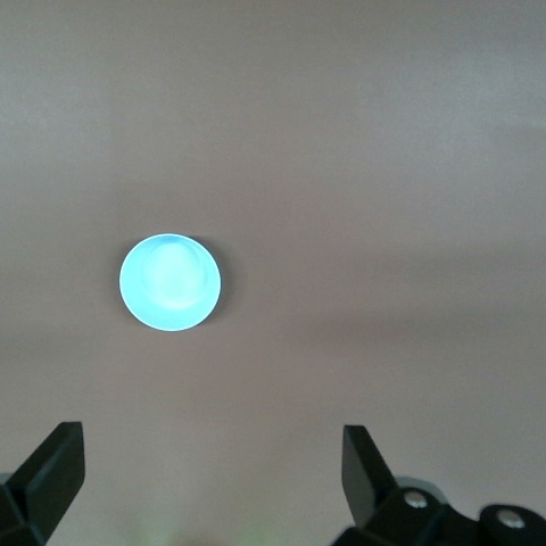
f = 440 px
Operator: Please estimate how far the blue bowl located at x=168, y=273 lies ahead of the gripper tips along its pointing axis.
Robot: around 40 cm
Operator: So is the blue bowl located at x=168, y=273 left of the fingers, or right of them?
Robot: left
